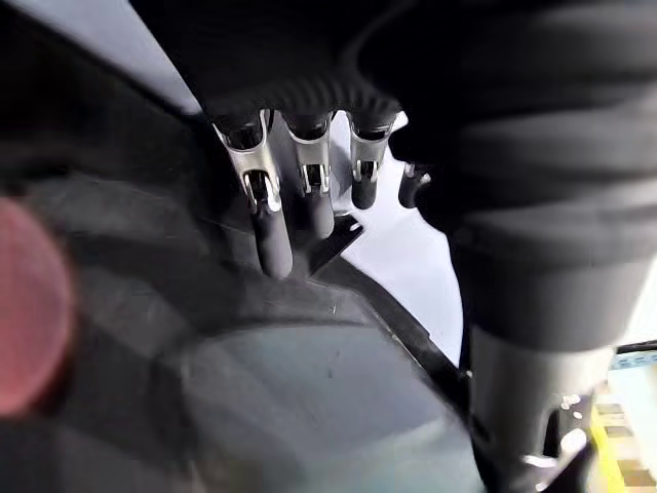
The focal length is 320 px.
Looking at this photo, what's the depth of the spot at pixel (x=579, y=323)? Around 59 millimeters.
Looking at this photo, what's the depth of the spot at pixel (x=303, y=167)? Around 151 millimeters.
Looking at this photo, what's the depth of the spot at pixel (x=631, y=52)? Around 39 millimeters.
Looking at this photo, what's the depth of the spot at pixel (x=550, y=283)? Around 57 millimeters.
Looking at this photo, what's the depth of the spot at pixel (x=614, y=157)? Around 47 millimeters.
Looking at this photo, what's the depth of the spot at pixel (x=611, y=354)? Around 63 millimeters.
